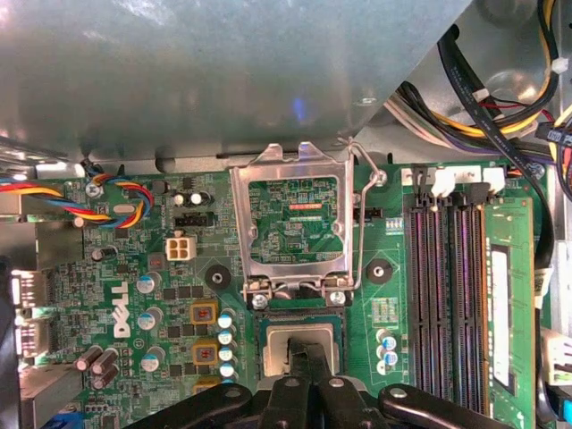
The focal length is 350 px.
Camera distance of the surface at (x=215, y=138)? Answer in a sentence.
Relative to the camera, the surface at (x=215, y=138) sits at a depth of 132 mm.
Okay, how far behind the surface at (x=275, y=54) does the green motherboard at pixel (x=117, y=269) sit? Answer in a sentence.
The depth of the green motherboard at pixel (x=117, y=269) minus the depth of the surface at (x=275, y=54) comes out to 98 mm.
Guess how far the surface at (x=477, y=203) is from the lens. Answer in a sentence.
From the look of it, the surface at (x=477, y=203) is 147 mm from the camera.
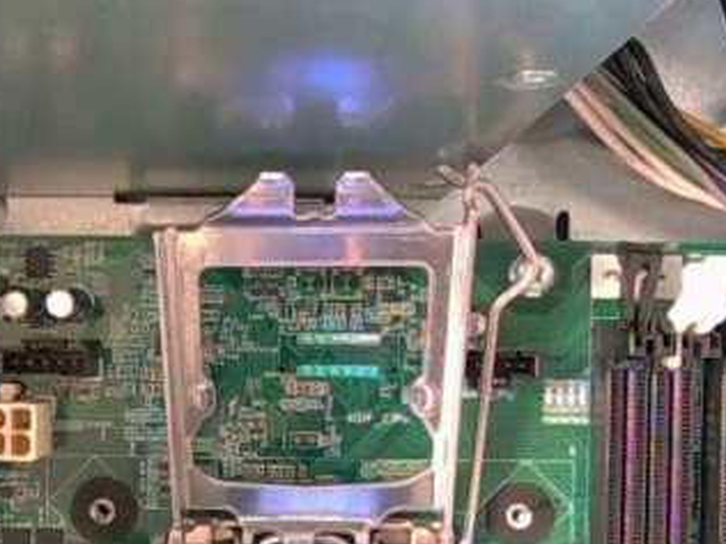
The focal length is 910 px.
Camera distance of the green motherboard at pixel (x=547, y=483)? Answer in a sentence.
Relative to the camera, the green motherboard at pixel (x=547, y=483) sits at a depth of 165 mm.
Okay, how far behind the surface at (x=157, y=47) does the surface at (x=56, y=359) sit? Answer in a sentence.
The depth of the surface at (x=56, y=359) minus the depth of the surface at (x=157, y=47) comes out to 64 mm.
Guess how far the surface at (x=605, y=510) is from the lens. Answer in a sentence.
From the look of it, the surface at (x=605, y=510) is 163 mm from the camera.
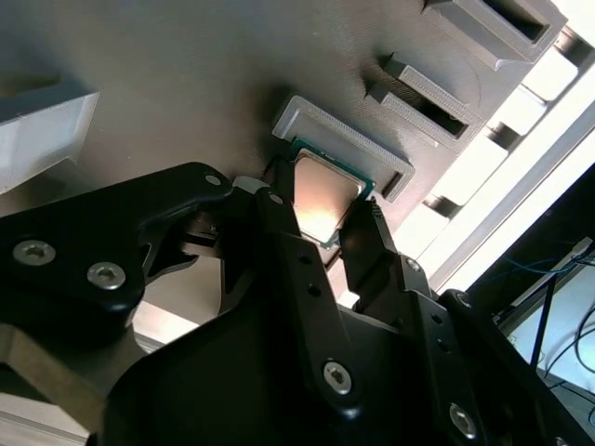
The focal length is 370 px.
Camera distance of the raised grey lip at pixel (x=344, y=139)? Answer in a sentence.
Relative to the camera, the raised grey lip at pixel (x=344, y=139) sits at a depth of 143 mm.
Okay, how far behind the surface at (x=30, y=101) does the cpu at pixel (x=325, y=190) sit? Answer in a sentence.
The depth of the cpu at pixel (x=325, y=190) minus the depth of the surface at (x=30, y=101) comes out to 35 mm.
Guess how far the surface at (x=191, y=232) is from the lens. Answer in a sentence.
From the look of it, the surface at (x=191, y=232) is 105 mm from the camera.
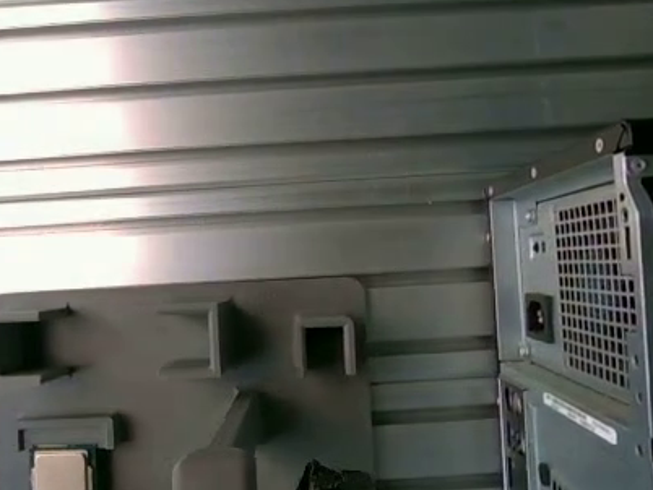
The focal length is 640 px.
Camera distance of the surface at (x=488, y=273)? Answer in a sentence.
Relative to the camera, the surface at (x=488, y=273) sits at a depth of 378 mm.
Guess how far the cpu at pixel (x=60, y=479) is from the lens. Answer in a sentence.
From the look of it, the cpu at pixel (x=60, y=479) is 348 mm from the camera.
